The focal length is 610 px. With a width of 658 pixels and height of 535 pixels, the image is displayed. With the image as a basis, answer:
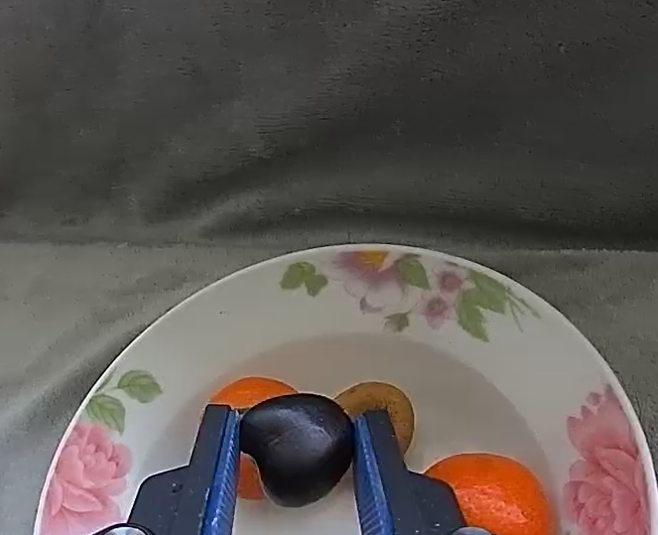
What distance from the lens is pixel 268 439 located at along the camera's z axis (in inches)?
4.77

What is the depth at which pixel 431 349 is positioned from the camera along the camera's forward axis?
0.183 metres

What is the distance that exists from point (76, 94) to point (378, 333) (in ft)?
0.553

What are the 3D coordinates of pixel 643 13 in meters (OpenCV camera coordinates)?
(0.090, -0.072, 0.147)

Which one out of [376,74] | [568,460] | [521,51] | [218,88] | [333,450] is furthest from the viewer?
[218,88]

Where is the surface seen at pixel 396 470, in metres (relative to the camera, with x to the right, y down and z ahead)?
(0.012, 0.035, 0.100)

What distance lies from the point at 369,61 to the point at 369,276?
0.071 meters

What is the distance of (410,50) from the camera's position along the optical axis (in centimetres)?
18.5

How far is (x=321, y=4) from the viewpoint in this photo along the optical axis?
0.182 meters

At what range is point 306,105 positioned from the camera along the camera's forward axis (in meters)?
0.219

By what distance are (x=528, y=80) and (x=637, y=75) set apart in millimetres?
35

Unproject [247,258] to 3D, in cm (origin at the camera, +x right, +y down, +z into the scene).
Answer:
(-3.4, -0.4, 25.3)

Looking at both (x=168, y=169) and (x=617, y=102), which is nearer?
(x=617, y=102)

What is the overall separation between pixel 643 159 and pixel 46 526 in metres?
0.231

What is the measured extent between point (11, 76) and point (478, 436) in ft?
0.803

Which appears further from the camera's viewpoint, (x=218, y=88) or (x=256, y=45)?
(x=218, y=88)

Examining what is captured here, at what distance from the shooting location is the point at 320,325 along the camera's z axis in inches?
7.74

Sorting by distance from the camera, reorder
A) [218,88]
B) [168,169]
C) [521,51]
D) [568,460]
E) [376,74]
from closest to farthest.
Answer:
[568,460] < [521,51] < [376,74] < [218,88] < [168,169]

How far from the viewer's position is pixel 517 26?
0.543 ft

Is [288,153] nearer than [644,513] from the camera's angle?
No

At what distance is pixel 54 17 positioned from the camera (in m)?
0.210

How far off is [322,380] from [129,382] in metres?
0.065

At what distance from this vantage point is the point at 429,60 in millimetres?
186
